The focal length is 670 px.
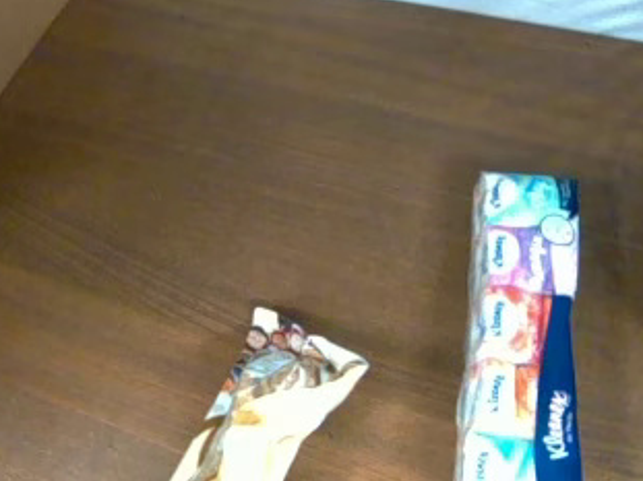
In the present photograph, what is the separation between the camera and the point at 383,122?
661mm

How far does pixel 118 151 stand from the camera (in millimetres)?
666

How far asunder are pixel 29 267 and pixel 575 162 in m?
0.50

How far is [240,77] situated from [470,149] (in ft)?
0.80

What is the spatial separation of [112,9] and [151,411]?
491 mm

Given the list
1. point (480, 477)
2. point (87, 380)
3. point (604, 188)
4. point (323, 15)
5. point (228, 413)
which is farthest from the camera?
point (323, 15)

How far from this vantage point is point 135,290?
58.2cm

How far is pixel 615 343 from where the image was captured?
1.754 ft

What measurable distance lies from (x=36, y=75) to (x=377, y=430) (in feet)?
1.76

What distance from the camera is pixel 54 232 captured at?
0.62 metres

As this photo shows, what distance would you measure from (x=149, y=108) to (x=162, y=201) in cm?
12.1

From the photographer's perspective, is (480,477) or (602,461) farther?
(602,461)

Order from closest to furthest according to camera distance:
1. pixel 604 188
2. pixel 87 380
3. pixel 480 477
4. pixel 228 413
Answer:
pixel 480 477
pixel 228 413
pixel 87 380
pixel 604 188

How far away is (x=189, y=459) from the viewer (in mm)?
498

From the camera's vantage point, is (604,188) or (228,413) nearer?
(228,413)

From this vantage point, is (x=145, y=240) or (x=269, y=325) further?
(x=145, y=240)

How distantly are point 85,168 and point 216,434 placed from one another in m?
0.32

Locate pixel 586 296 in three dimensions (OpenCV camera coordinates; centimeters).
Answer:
(20.9, 4.6, 55.7)

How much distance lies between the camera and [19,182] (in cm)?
65.4

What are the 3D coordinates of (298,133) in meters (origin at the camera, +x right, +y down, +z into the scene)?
(-0.024, -0.103, 0.663)

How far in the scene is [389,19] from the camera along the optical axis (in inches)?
28.86

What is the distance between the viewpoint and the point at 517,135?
64.3 cm

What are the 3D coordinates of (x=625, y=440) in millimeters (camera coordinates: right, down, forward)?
(218, 145, 496)
